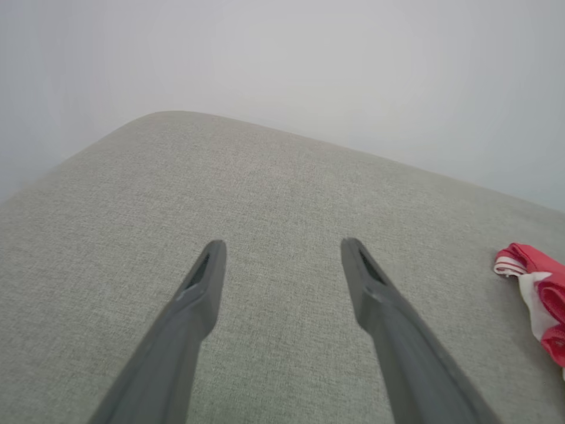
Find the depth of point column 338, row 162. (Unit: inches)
15.5 inches.

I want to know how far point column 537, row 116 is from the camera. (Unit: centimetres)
53.6 centimetres.

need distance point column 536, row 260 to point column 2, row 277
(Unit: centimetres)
42.0 centimetres.

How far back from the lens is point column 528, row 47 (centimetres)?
47.0 centimetres.

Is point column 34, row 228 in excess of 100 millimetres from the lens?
Yes.

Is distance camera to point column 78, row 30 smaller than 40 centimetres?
No.

